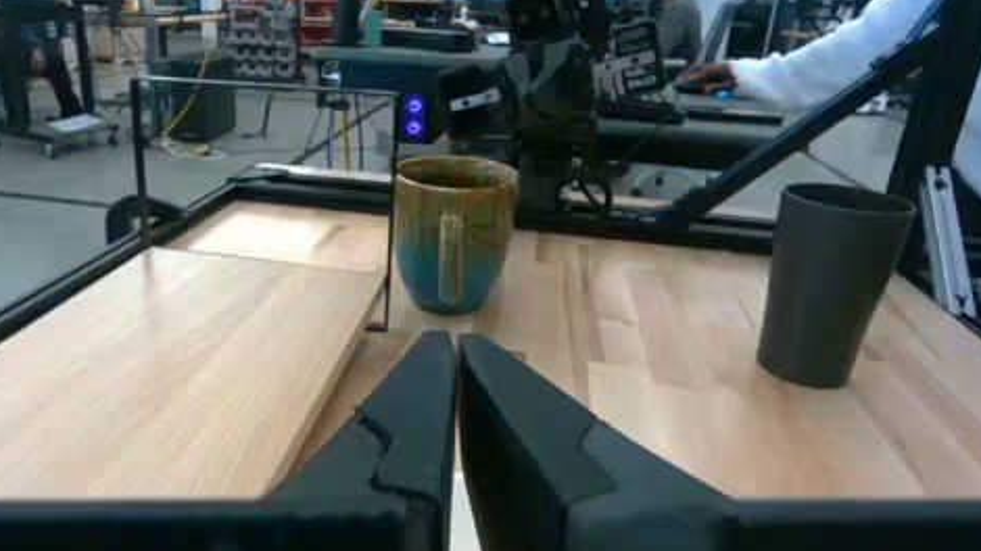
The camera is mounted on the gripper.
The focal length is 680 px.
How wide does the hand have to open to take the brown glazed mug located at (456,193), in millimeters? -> about 87 mm
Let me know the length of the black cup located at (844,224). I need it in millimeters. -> about 140 mm
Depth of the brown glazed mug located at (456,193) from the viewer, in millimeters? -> about 486 mm
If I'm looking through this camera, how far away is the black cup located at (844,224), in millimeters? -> about 428 mm
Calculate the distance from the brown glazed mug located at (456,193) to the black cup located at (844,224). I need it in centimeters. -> about 25.1 cm
